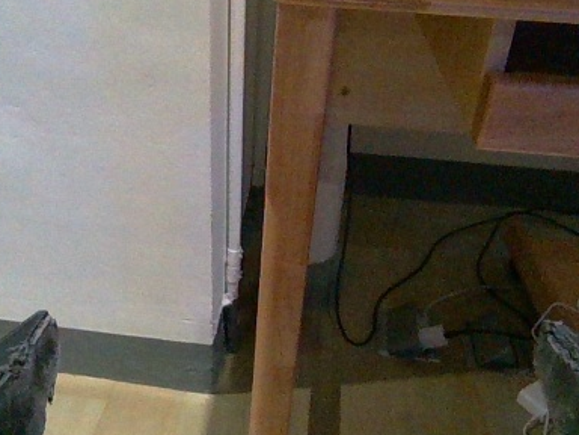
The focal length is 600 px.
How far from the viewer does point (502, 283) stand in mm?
1324

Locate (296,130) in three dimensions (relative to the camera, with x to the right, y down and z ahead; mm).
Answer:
(4, -59, 414)

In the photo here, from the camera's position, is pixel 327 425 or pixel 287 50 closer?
pixel 287 50

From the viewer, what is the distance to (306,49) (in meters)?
0.384

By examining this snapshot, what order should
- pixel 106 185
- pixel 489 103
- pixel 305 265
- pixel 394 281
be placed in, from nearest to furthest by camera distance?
pixel 489 103
pixel 305 265
pixel 106 185
pixel 394 281

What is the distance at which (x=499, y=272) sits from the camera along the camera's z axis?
1361 mm

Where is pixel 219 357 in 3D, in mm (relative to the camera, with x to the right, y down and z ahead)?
(-120, 237, 1022)

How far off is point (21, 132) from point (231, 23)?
31.8 centimetres

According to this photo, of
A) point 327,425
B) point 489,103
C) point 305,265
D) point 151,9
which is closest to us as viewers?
point 489,103

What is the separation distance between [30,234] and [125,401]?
322 millimetres

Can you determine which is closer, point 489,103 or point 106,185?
point 489,103

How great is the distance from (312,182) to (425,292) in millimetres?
901

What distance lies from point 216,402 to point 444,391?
391 millimetres

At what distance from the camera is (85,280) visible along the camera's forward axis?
3.027 ft

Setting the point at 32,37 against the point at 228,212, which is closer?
the point at 32,37

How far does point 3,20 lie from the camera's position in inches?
27.75

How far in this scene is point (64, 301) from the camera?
3.114 feet

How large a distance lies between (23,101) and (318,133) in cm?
51.2

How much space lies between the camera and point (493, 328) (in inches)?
46.83

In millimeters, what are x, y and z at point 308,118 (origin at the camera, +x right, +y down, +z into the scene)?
(12, -67, 408)

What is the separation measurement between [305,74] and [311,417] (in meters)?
0.728

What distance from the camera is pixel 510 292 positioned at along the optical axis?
130.0 centimetres

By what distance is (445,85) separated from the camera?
425mm
